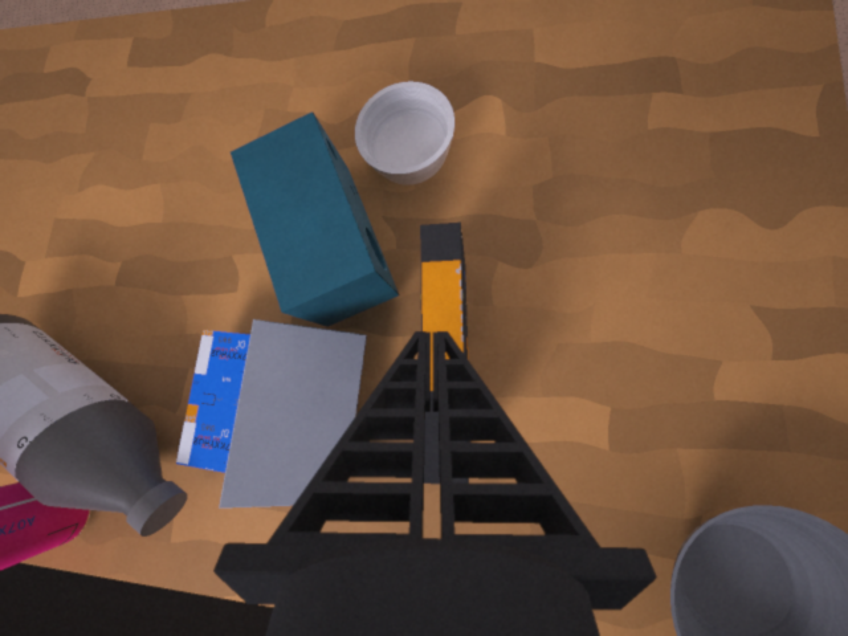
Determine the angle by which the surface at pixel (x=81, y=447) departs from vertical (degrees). approximately 47 degrees
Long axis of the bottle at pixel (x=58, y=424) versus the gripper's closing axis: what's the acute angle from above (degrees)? approximately 31 degrees
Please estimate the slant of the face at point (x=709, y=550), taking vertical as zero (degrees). approximately 90 degrees
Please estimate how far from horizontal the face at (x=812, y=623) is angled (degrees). approximately 57 degrees
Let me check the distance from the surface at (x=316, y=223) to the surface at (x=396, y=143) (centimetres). approximately 11.3 cm
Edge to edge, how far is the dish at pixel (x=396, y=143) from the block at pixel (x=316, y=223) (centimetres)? approximately 1.5 cm
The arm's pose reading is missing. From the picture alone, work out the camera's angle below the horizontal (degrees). approximately 78 degrees
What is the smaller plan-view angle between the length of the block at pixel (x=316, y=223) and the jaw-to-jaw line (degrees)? approximately 68 degrees
